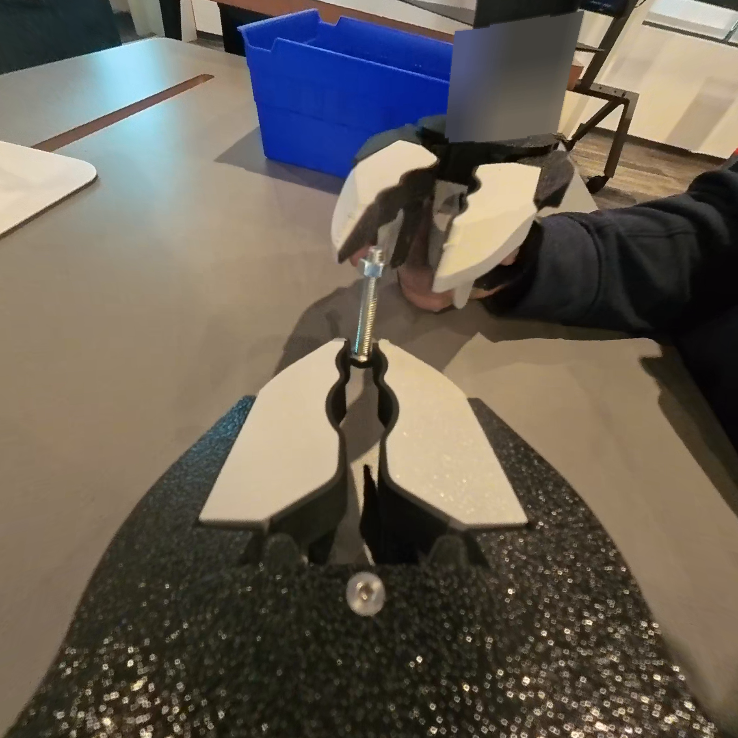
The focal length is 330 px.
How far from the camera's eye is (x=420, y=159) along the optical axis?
153 millimetres

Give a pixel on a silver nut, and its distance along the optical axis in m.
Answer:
(373, 265), 0.109 m

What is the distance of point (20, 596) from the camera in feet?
0.39

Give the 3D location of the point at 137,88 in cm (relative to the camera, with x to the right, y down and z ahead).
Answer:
(-31.3, -37.8, 42.8)

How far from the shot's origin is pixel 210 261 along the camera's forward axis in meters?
0.25

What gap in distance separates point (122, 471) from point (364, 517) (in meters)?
0.11

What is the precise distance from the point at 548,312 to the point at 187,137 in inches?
16.74

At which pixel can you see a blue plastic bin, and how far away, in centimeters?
(351, 85), 29.2 centimeters

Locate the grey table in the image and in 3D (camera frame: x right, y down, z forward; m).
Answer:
[141, 313], at (-0.146, -0.036, 0.205)

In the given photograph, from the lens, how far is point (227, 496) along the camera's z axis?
0.220 feet

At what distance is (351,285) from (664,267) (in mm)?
237

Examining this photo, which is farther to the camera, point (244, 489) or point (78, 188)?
point (78, 188)

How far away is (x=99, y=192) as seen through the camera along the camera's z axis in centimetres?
27.5

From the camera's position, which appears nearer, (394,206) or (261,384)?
(394,206)

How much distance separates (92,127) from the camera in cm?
34.3

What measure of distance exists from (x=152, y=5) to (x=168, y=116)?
409.4 cm

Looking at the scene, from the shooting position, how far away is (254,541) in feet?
0.20

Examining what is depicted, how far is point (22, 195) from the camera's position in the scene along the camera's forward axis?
0.25 metres

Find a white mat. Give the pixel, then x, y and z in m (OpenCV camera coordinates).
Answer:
(18, 187), at (-0.283, -0.147, 0.255)

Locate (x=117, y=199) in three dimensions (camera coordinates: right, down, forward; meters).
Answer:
(-0.216, -0.145, 0.273)

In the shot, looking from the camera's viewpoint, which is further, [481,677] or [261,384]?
[261,384]
